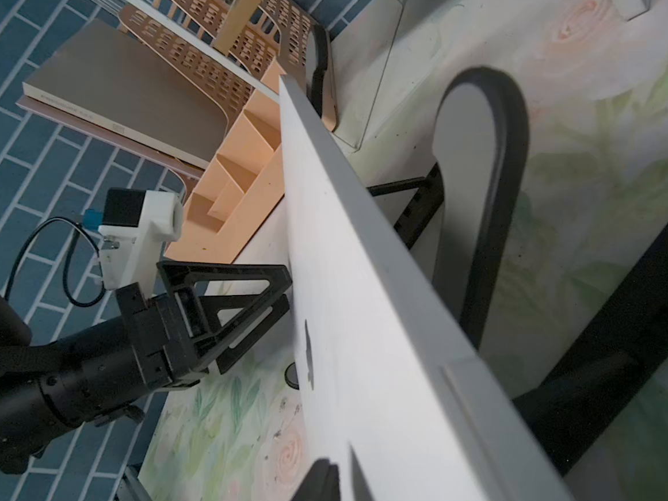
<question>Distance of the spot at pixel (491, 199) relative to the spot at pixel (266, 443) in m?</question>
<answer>About 0.346 metres.</answer>
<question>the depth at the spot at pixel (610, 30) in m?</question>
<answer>About 0.207 metres.</answer>
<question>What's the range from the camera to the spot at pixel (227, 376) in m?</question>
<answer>About 0.498 metres.</answer>
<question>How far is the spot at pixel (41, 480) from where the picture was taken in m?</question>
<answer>About 0.645 metres.</answer>
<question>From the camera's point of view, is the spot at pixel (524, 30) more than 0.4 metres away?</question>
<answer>No.</answer>
